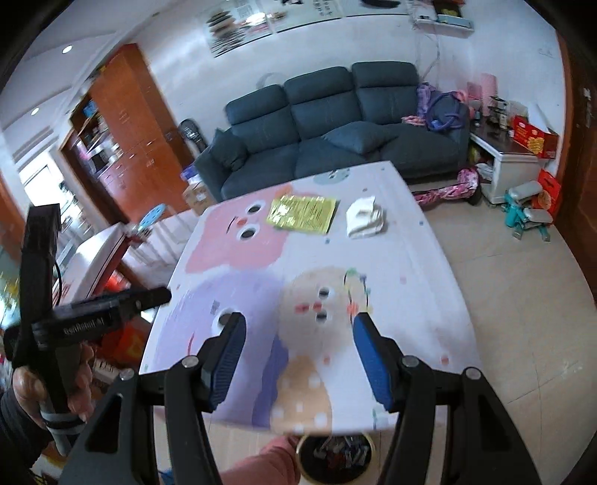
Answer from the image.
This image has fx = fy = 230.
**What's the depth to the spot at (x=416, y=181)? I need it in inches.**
Around 56.4 inches

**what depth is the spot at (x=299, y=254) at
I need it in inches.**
Around 18.2 inches

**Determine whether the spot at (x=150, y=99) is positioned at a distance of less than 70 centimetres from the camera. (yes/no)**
No

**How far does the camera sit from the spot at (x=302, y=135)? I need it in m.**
Around 1.772 metres

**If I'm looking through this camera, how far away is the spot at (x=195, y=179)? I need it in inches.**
Around 80.7 inches

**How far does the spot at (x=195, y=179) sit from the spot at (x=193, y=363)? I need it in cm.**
Around 237.3 centimetres

